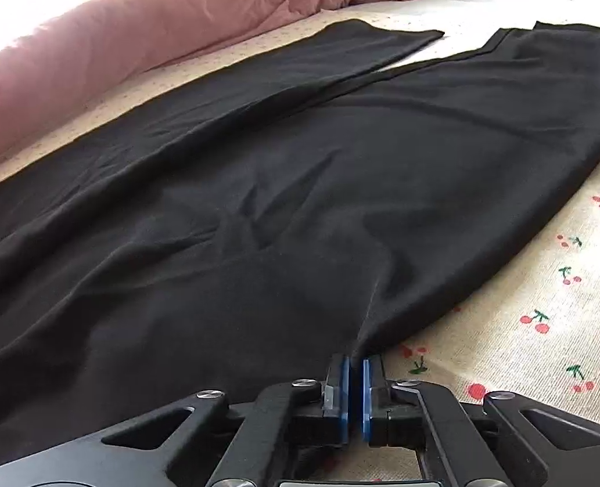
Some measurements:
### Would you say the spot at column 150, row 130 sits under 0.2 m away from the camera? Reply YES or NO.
NO.

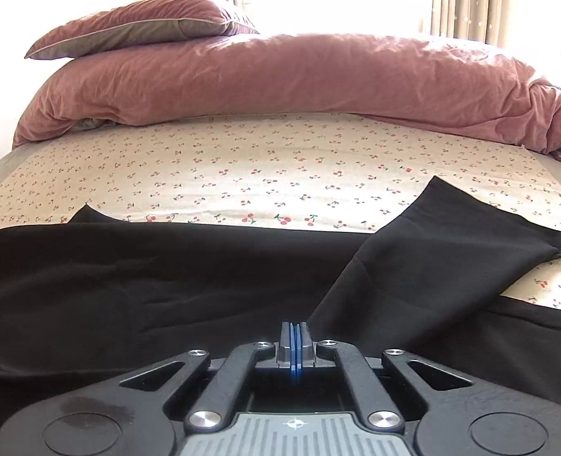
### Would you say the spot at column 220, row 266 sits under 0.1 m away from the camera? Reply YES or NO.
NO.

